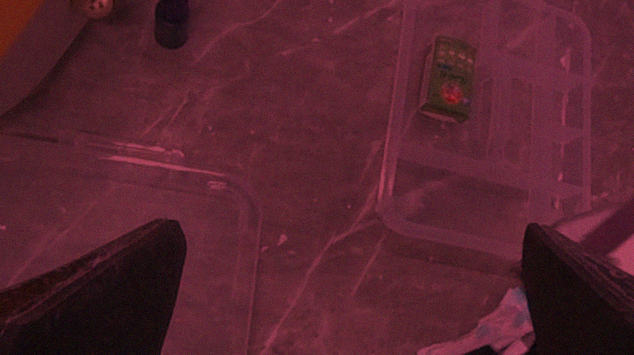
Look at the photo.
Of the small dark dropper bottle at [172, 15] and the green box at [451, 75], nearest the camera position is the small dark dropper bottle.
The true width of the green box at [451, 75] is 37 millimeters.
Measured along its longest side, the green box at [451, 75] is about 59 millimeters.
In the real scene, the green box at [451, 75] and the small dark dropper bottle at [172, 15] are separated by 189 millimeters, point to point.
